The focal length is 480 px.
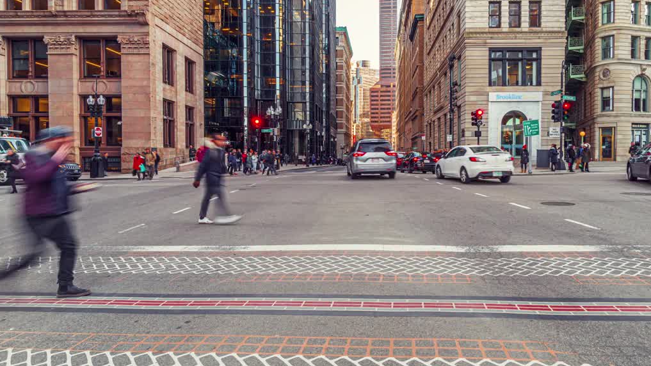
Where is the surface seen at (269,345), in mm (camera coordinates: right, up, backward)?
(-419, -1215, -3626)

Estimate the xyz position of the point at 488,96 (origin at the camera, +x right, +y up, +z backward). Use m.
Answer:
(14.30, 7.62, -42.77)

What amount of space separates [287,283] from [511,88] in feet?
137

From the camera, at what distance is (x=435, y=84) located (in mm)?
61432

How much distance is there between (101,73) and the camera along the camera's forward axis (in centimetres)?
3464

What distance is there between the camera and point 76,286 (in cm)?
521

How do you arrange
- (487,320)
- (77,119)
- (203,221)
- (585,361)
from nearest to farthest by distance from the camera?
(585,361)
(487,320)
(203,221)
(77,119)

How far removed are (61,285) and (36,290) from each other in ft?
1.64

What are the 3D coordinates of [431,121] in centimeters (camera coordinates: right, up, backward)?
(1408, 822, -6458)

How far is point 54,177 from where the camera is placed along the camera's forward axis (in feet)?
16.0

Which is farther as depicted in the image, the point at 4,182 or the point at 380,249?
the point at 4,182

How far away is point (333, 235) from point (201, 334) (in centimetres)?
460

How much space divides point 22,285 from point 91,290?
95 cm

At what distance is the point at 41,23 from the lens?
33466 mm

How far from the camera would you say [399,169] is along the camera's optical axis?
42.8 meters

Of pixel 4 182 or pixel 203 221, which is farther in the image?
pixel 4 182

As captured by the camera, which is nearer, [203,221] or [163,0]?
[203,221]

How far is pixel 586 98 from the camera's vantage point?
50.7 metres

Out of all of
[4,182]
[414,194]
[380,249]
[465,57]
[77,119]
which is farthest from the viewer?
[465,57]

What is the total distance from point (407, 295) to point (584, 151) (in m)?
30.3

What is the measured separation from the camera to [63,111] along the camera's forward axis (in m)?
33.6

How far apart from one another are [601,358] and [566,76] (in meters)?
52.1

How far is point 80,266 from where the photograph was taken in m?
6.28
